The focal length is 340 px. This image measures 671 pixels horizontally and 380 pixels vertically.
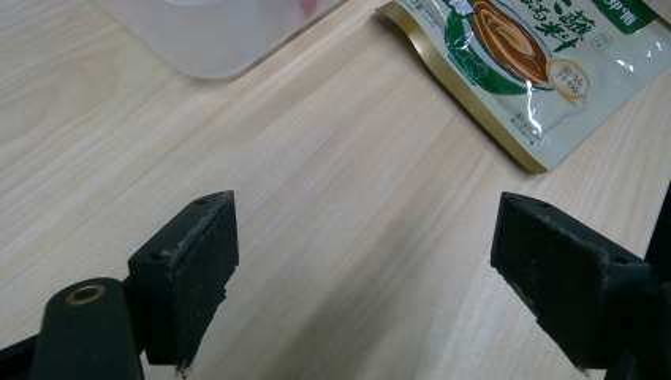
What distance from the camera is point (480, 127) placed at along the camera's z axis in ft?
0.577

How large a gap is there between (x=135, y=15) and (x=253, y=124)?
88 mm

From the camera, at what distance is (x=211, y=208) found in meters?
0.082

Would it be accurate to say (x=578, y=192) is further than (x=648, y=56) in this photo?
No

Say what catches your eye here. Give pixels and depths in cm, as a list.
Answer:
- pouch (540, 65): 19.4 cm

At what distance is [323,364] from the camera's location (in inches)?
4.91

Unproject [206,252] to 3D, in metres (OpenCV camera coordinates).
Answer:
(-0.028, 0.014, 0.075)

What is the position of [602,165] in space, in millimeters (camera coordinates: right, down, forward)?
(138, -13, 176)

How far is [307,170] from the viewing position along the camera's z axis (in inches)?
6.06

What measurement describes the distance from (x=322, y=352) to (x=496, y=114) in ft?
0.468

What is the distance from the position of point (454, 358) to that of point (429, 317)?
0.017m

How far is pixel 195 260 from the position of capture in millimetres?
70

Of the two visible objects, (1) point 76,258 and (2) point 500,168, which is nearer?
(1) point 76,258

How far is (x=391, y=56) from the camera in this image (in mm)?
186

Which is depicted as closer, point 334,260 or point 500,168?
point 334,260

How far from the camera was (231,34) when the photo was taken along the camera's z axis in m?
0.135

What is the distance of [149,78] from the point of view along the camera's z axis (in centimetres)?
16.1

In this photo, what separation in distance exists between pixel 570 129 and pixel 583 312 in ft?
0.515
